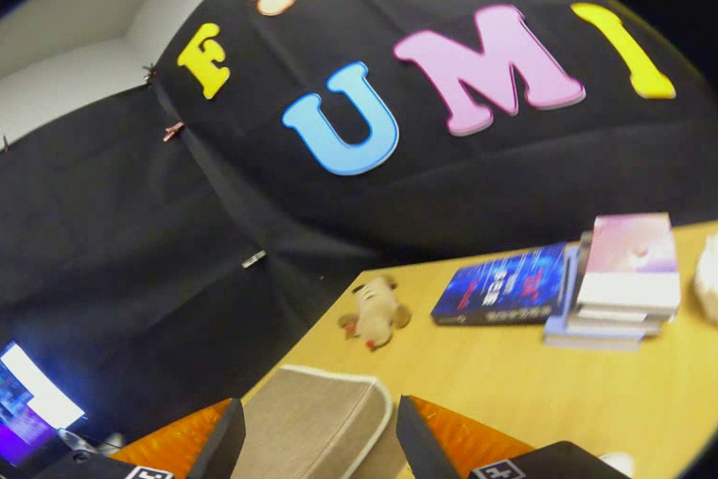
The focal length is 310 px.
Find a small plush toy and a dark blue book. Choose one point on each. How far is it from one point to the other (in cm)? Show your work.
Small plush toy: at (379, 309), depth ≈ 69.0 cm
Dark blue book: at (501, 292), depth ≈ 50.7 cm
Difference across the image ≈ 20.8 cm
Depth difference = 69.0 - 50.7 = 18.3 cm
Distance = √(difference across the image² + depth difference²) = √(20.8² + 18.3²) = 27.7 cm
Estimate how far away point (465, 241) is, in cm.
79.3
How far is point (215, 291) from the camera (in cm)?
114.4
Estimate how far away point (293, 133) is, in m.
0.884
